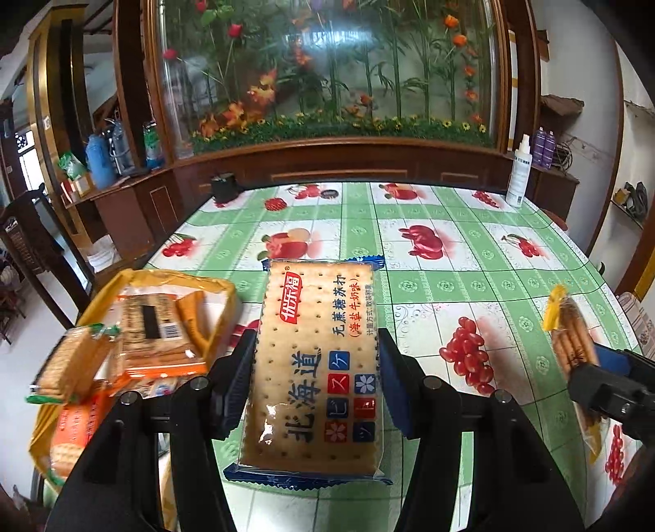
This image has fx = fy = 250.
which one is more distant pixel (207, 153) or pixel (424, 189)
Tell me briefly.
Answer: Pixel (207, 153), I'd say.
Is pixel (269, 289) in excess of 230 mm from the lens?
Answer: no
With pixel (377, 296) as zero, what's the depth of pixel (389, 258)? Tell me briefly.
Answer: Something like 52 mm.
